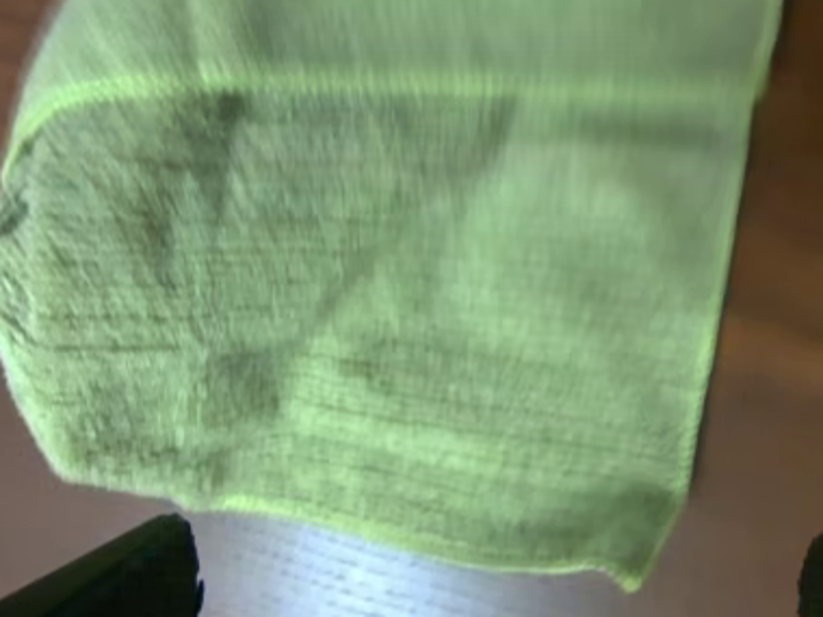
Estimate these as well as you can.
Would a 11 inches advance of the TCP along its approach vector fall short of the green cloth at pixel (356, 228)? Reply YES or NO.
NO
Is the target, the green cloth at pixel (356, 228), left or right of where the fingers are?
Left
